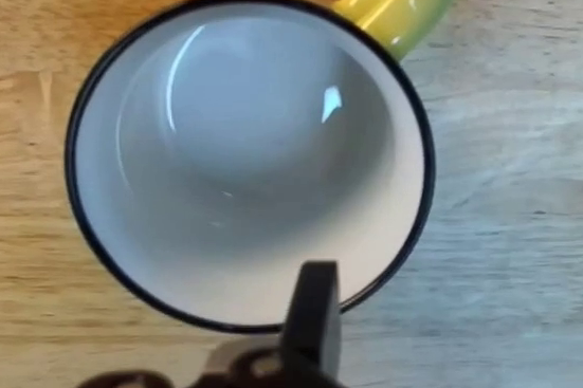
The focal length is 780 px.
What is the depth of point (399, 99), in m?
0.208
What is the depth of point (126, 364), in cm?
31.8
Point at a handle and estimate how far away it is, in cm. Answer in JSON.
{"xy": [399, 1], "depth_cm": 21.0}
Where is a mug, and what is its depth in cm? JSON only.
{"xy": [249, 147], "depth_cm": 28.6}
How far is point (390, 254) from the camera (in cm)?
22.0
